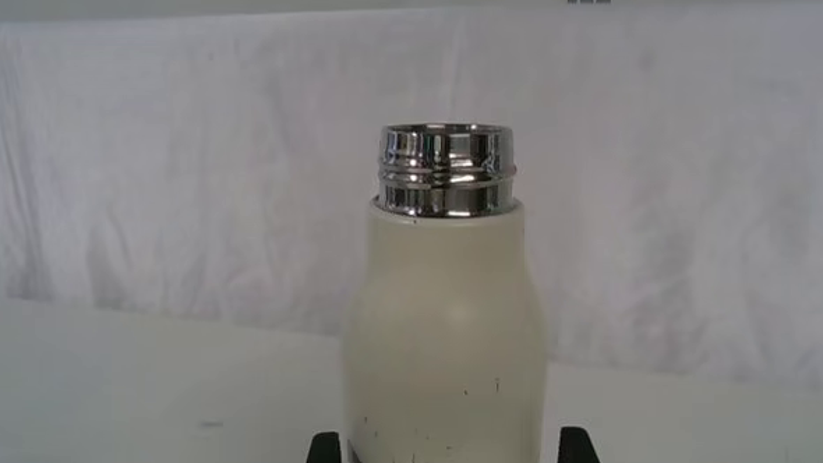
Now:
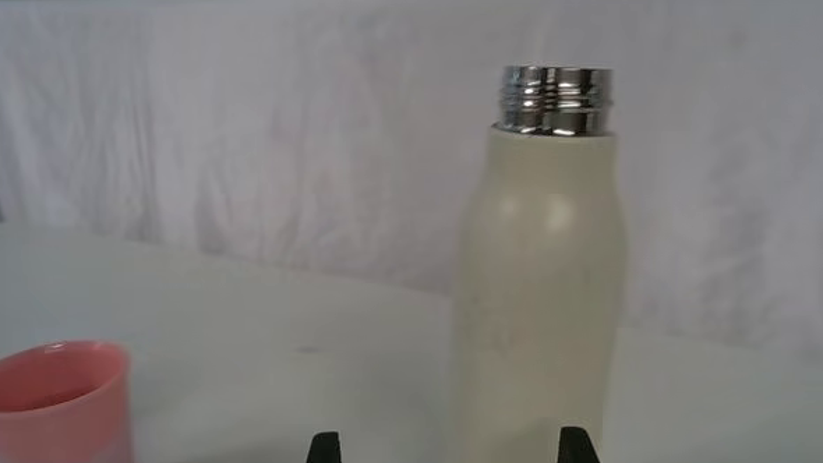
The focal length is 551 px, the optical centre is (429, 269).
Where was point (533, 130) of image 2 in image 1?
[422, 211]
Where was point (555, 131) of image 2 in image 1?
[449, 213]
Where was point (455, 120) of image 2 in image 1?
[366, 151]
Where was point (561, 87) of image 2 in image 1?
[451, 158]
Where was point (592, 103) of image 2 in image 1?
[490, 175]
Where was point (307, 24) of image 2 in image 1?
[198, 52]
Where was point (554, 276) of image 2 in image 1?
[459, 390]
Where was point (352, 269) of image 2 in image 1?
[267, 314]
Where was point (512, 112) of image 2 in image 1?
[395, 189]
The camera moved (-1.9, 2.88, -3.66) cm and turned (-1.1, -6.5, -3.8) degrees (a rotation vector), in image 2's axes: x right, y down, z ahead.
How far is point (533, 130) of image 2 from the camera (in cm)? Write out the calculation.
In image 1: (422, 211)
Lens distortion: small
With the camera's turn undone = (422, 211) rotated by (1.1, 6.5, 3.8) degrees = (489, 202)
Disparity in y = 202 − 130 = 72 px
Pixels from centre = 202 − 269 = -67 px
Depth = (focal length × move down − pixels from centre × move ahead) ÷ disparity = (551 × 2.88 − (-67) × (-3.66)) ÷ 72 = (1586.88 − 245.22) ÷ 72 = 1341.66 ÷ 72 = 18.6 cm
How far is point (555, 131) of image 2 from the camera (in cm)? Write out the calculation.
In image 1: (449, 213)
Lens distortion: small
With the camera's turn undone = (449, 213) rotated by (1.1, 6.5, 3.8) degrees = (516, 205)
Disparity in y = 205 − 131 = 74 px
Pixels from centre = 205 − 269 = -64 px
Depth = (focal length × move down − pixels from centre × move ahead) ÷ disparity = (551 × 2.88 − (-64) × (-3.66)) ÷ 74 = (1586.88 − 234.24) ÷ 74 = 1352.64 ÷ 74 = 18.3 cm
